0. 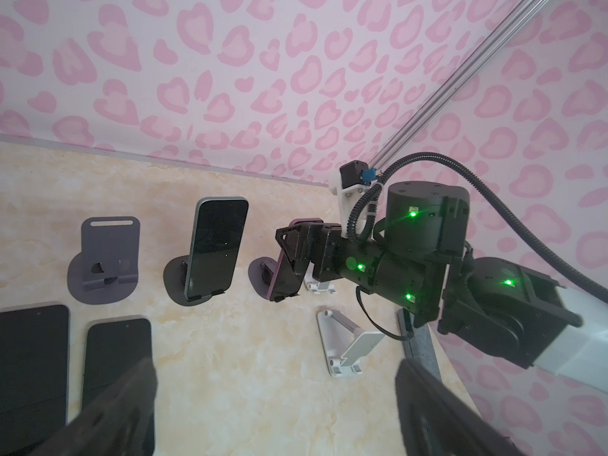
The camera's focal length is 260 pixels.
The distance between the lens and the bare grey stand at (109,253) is 28.0 cm.
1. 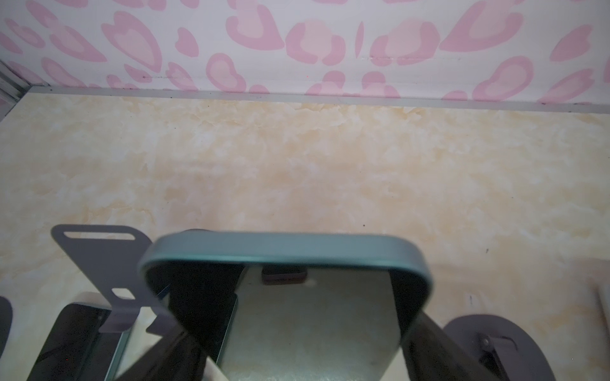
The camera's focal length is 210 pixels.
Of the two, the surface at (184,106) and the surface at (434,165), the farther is the surface at (184,106).
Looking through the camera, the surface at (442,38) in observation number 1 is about 24.1 cm away.
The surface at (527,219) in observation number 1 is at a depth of 20.9 cm.
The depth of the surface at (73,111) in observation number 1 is 32.7 cm.
